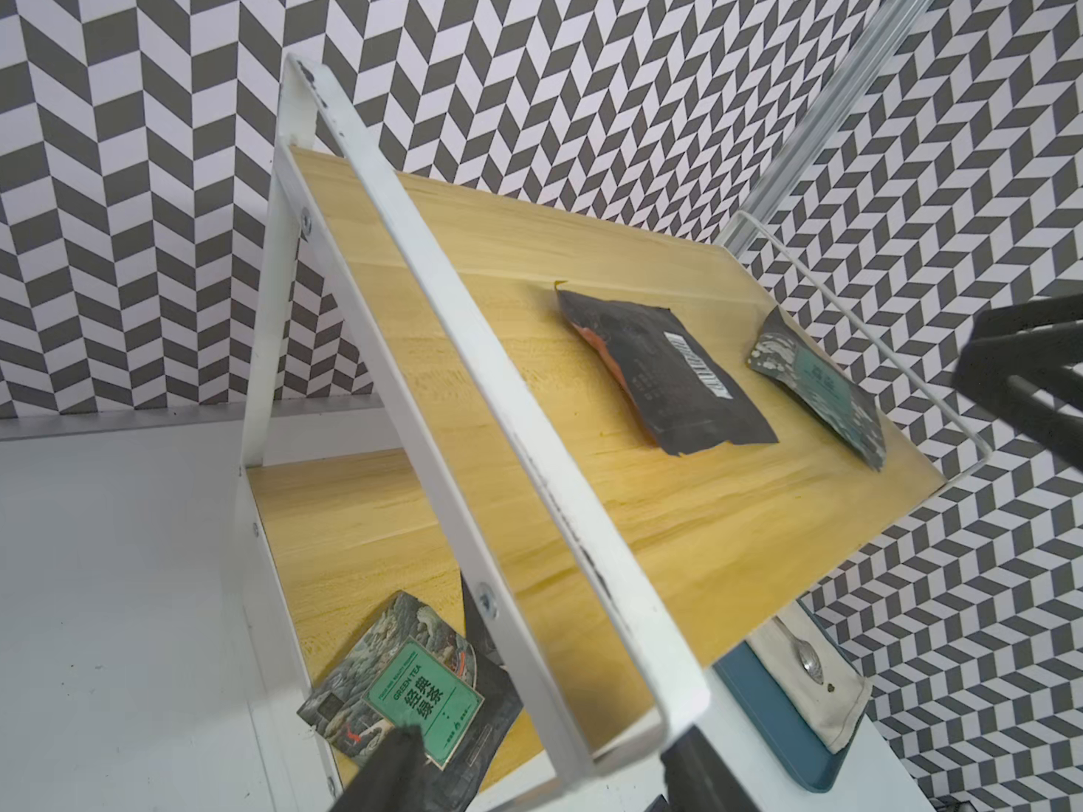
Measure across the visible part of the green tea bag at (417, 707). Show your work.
True size ≈ 8.4 cm
Opposite edges: (351, 649), (487, 768)
Apparent size = √((487 - 351)² + (768 - 649)²) = 181 px
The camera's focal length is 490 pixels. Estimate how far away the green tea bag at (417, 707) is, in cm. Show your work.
Depth = focal length · true size / apparent size = 490 · 8.4 / 181 = 22.7 cm
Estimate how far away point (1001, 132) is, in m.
0.517
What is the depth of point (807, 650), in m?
0.614
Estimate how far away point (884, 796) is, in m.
0.557
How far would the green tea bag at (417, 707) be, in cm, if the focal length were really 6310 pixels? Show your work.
Depth = focal length · true size / apparent size = 6310 · 8.4 / 181 = 292.8 cm
